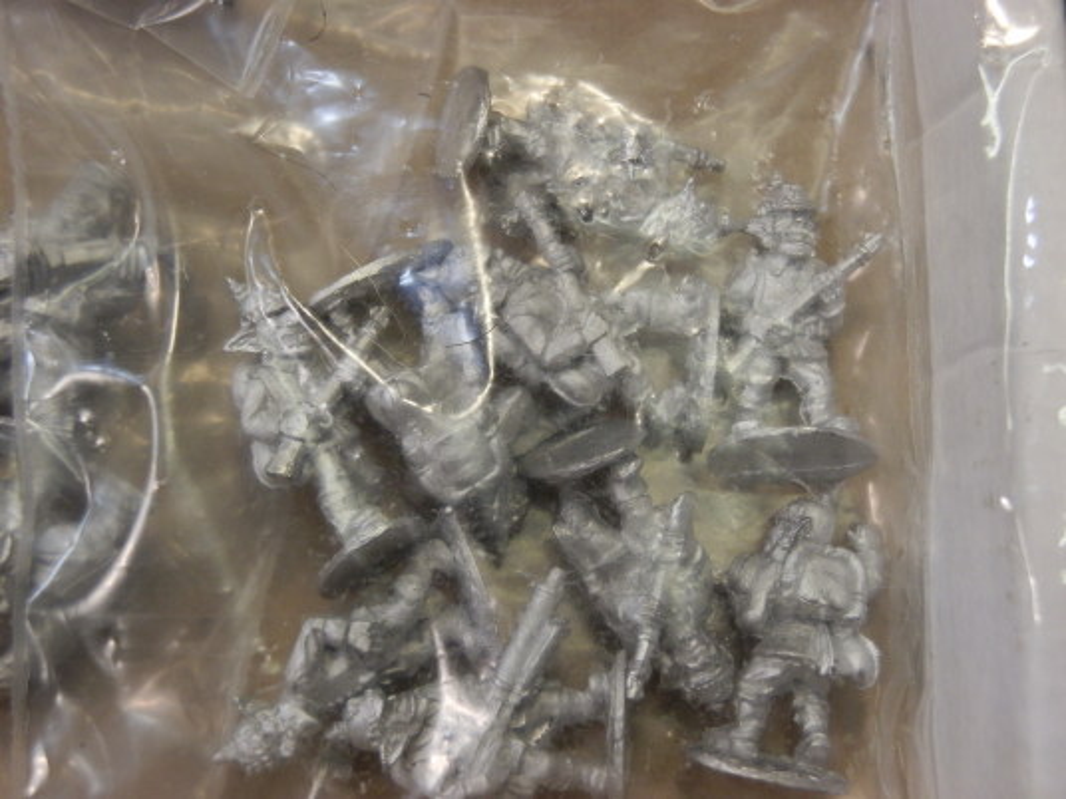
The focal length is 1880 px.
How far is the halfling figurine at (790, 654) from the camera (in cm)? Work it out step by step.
Edge pixels: (825, 500), (773, 785)
Physical size: about 3.0 cm
Size in pixels = sqrt((825 - 773)^2 + (785 - 500)^2) = 290 px
Distance = focal length * physical size / size in pixels = 1880 * 3.0 / 290 = 19.4 cm
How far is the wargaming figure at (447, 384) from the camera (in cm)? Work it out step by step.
Edge pixels: (398, 271), (514, 532)
Physical size: about 3.0 cm
Size in pixels = sqrt((514 - 398)^2 + (532 - 271)^2) = 286 px
Distance = focal length * physical size / size in pixels = 1880 * 3.0 / 286 = 19.7 cm
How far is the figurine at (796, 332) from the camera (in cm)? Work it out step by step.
Edge pixels: (796, 186), (786, 486)
Physical size: about 3.1 cm
Size in pixels = sqrt((796 - 786)^2 + (486 - 186)^2) = 300 px
Distance = focal length * physical size / size in pixels = 1880 * 3.1 / 300 = 19.4 cm
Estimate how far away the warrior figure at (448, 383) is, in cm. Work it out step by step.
Edge pixels: (401, 268), (516, 529)
Physical size: about 2.9 cm
Size in pixels = sqrt((516 - 401)^2 + (529 - 268)^2) = 285 px
Distance = focal length * physical size / size in pixels = 1880 * 2.9 / 285 = 19.1 cm
